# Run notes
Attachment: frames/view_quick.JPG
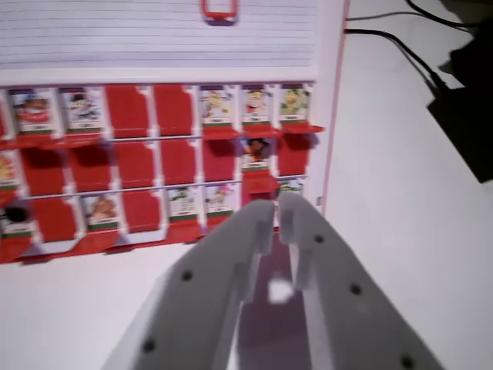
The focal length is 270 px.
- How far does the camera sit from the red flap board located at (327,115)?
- Looking through the camera, the red flap board located at (327,115) is about 21.8 cm away.
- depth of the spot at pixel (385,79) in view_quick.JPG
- Along the camera's viewing axis, the spot at pixel (385,79) in view_quick.JPG is 36.9 cm out.
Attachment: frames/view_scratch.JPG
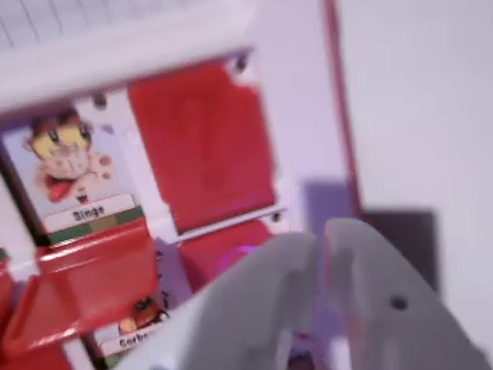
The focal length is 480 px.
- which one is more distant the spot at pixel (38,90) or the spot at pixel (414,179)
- Seen from the camera, of the spot at pixel (38,90) and the spot at pixel (414,179) the further one is the spot at pixel (414,179).
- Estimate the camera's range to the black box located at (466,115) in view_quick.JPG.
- From the look of it, the black box located at (466,115) in view_quick.JPG is 31.9 cm from the camera.
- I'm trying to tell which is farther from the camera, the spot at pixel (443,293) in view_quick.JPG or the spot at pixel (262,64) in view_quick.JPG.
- Seen from the camera, of the spot at pixel (443,293) in view_quick.JPG and the spot at pixel (262,64) in view_quick.JPG the further one is the spot at pixel (443,293) in view_quick.JPG.
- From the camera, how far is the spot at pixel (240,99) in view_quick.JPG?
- The depth of the spot at pixel (240,99) in view_quick.JPG is 20.8 cm.
